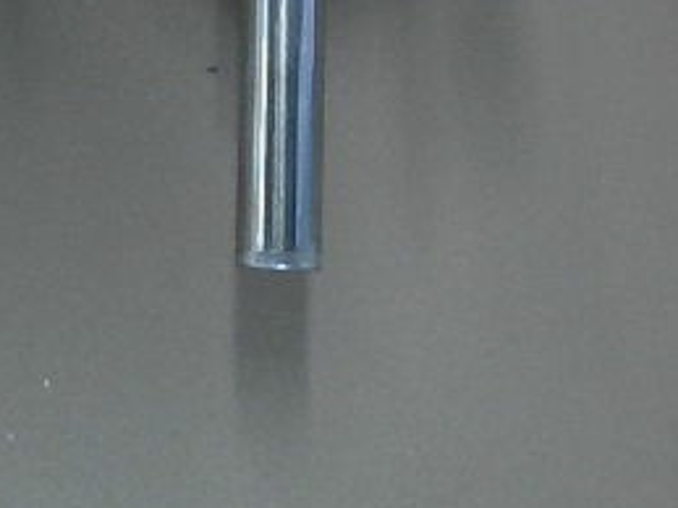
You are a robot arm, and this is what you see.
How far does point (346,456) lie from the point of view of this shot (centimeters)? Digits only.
31.7
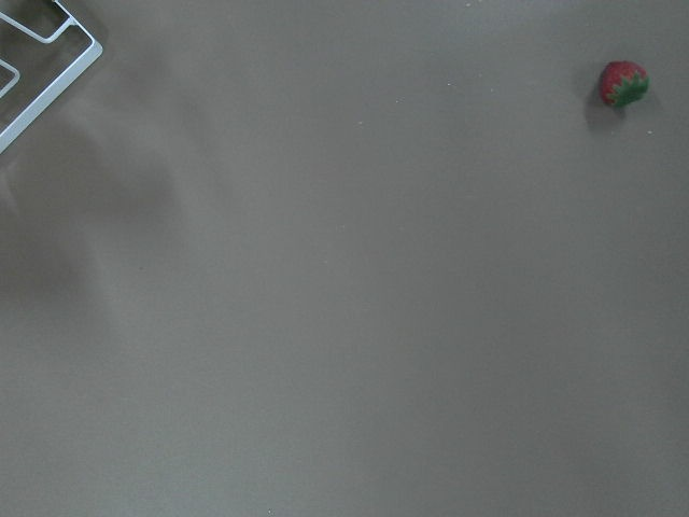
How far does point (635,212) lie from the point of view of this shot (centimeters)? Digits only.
38.7
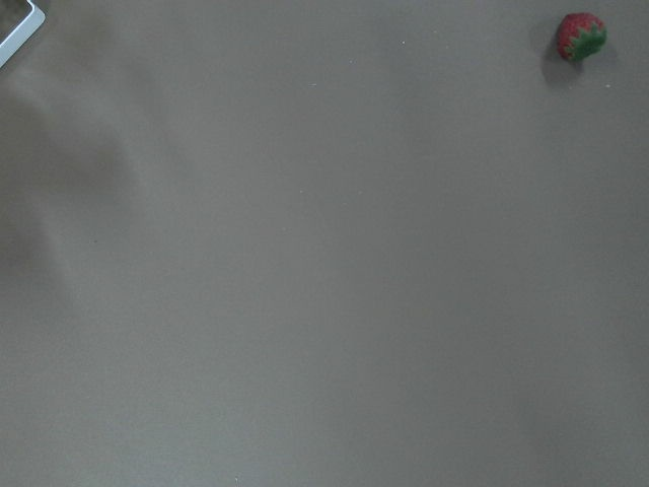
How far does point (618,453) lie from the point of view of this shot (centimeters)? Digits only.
36.7
